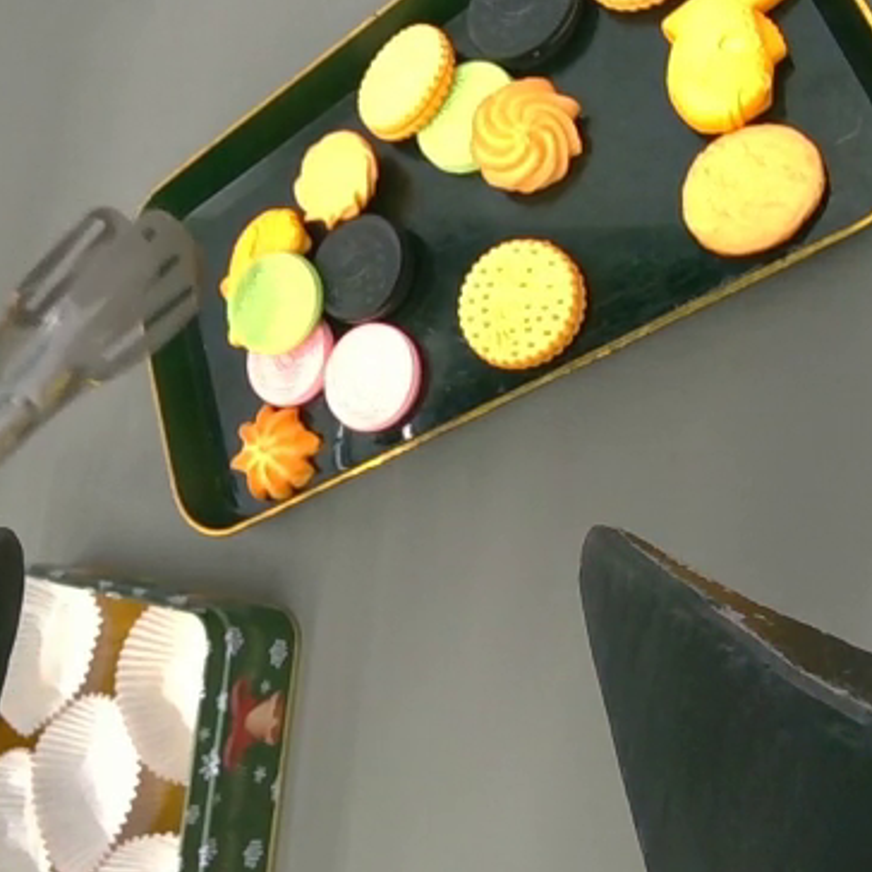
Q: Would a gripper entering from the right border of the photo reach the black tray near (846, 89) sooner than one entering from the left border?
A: Yes.
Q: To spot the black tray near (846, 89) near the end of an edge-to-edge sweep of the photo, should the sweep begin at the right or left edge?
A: Left.
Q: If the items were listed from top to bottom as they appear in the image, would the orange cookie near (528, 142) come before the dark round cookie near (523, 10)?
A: No.
